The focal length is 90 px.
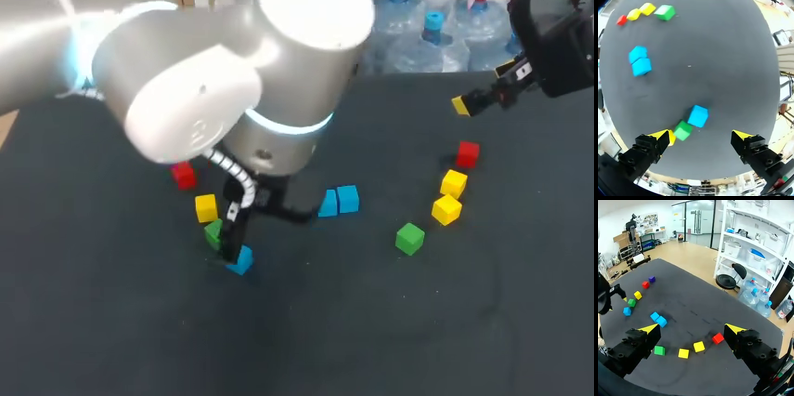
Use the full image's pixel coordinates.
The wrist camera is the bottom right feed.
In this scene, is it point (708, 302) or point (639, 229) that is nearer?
point (708, 302)

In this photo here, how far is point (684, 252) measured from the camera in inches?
104.67

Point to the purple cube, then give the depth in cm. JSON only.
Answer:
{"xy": [651, 279], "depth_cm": 48.7}

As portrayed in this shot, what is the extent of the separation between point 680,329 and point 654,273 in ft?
1.477

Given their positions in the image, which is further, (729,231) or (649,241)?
(649,241)

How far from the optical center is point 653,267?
2.063 feet

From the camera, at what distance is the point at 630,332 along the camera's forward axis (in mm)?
67

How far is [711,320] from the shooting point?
36.8cm

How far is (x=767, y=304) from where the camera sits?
0.820 metres

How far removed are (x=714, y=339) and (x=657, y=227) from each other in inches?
179.34

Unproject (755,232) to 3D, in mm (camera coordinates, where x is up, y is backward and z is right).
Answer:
(1167, -980, 1098)

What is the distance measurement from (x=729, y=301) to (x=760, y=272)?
3.695 feet

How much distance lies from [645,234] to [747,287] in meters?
4.118

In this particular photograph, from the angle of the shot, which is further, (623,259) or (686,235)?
(686,235)

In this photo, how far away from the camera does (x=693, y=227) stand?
2891mm

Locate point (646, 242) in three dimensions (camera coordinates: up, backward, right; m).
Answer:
(2.295, -2.706, -2.044)

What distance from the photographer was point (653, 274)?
55.9 centimetres

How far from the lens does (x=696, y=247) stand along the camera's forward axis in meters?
3.079
